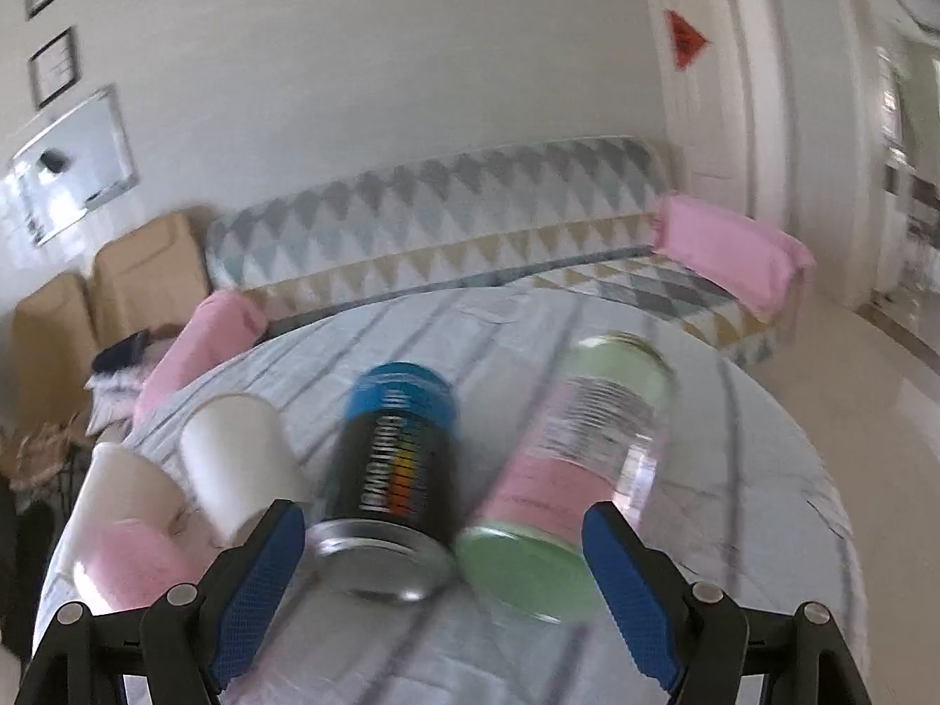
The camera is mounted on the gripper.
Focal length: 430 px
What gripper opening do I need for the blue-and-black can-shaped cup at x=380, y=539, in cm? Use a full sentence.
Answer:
The width of the blue-and-black can-shaped cup at x=380, y=539 is 5.3 centimeters.
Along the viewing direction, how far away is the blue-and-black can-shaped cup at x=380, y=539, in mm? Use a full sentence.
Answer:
The estimated depth of the blue-and-black can-shaped cup at x=380, y=539 from the camera is 148 millimeters.
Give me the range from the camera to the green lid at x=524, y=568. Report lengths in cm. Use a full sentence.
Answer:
The distance between the lens and the green lid at x=524, y=568 is 14.0 centimeters.
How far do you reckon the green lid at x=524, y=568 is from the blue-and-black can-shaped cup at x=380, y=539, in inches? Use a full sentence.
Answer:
The segment joining the green lid at x=524, y=568 and the blue-and-black can-shaped cup at x=380, y=539 has a length of 2.1 inches.
